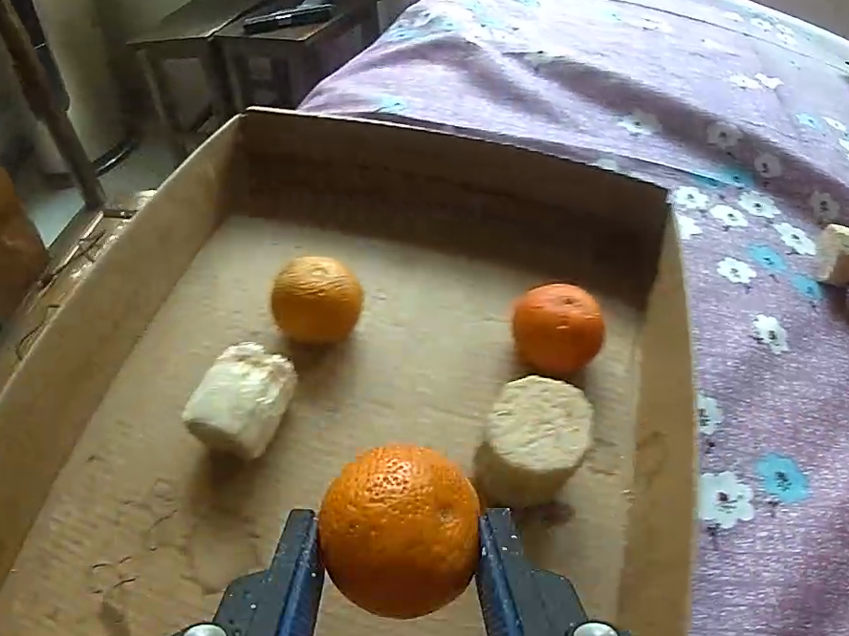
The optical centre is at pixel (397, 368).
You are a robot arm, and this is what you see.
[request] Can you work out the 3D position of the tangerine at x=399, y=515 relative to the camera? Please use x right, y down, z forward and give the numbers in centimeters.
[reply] (0.0, 2.6, 10.5)
